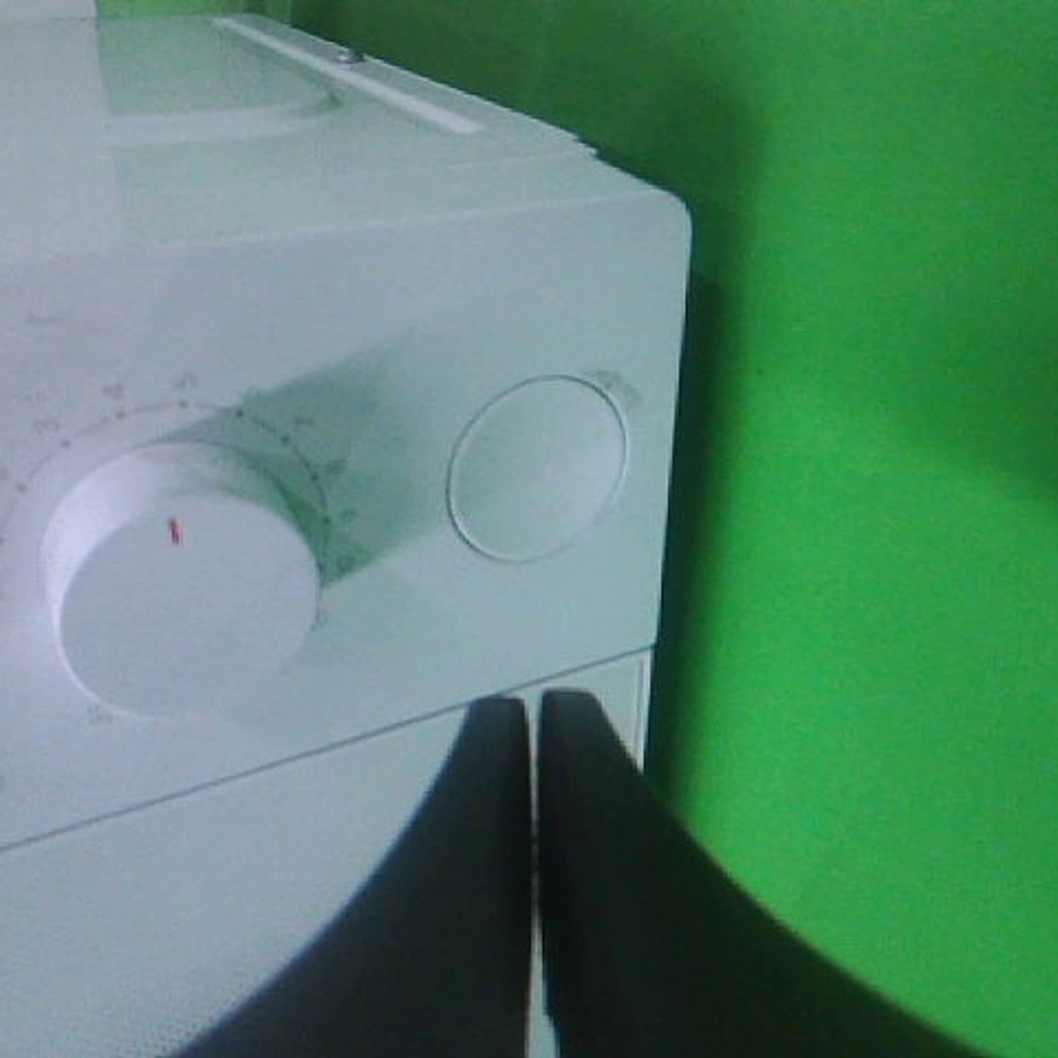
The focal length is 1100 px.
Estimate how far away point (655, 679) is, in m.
0.256
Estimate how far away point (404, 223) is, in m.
0.160
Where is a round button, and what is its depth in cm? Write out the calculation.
Location: (543, 452)
Opposite edges: (465, 538), (605, 398)
Apparent size = sqrt((605 - 465)**2 + (538 - 398)**2) = 198 px
True size ~ 3.4 cm
Distance = focal length * true size / apparent size = 1100 * 3.4 / 198 = 18.9 cm
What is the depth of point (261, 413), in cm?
16.2
